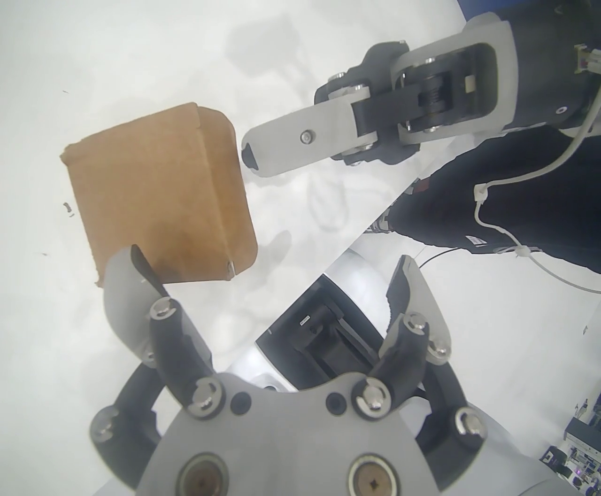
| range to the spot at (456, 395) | 7.0 cm |
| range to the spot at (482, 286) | 159.8 cm |
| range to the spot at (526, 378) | 197.9 cm |
